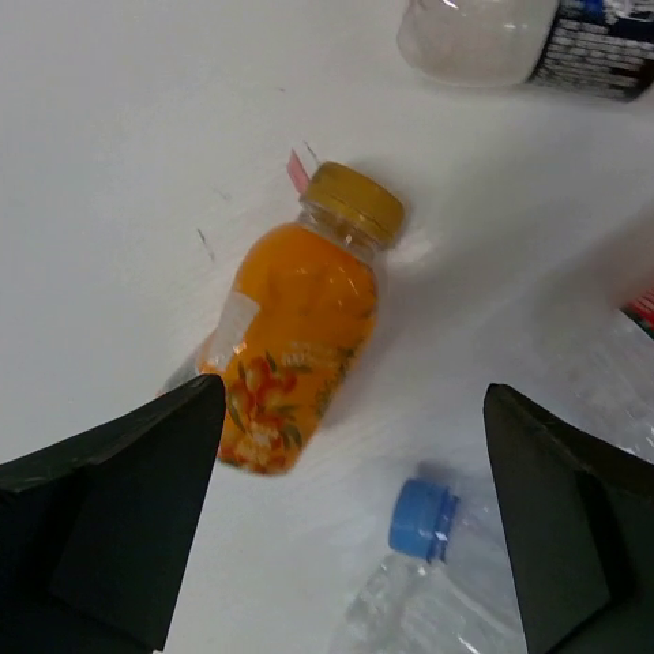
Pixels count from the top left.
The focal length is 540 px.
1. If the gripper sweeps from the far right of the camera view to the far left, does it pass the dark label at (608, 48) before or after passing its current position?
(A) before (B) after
(A)
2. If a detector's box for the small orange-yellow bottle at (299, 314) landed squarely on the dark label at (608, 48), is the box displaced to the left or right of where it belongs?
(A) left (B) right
(B)
